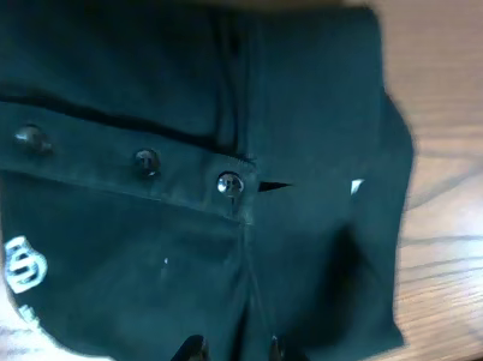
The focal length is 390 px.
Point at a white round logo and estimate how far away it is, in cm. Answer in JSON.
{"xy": [22, 266], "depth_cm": 20.7}
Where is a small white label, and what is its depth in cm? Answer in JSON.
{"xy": [356, 186], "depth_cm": 25.6}
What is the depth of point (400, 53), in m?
0.241
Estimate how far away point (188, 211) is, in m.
0.221
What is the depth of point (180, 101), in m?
0.205
